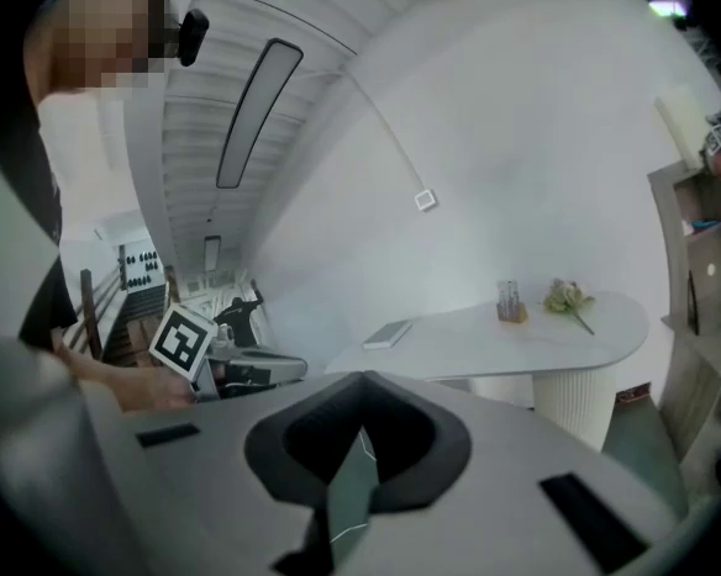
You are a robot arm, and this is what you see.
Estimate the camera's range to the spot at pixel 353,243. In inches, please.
I'd estimate 49.7 in.

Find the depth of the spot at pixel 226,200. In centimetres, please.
185.2 cm or so.

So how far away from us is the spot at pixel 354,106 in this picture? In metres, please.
Estimated at 0.935 m.

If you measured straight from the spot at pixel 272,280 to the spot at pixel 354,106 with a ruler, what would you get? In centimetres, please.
I'd say 217.6 cm.

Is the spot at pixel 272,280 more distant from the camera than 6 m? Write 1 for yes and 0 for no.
0

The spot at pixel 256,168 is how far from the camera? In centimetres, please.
About 160.7 cm from the camera.

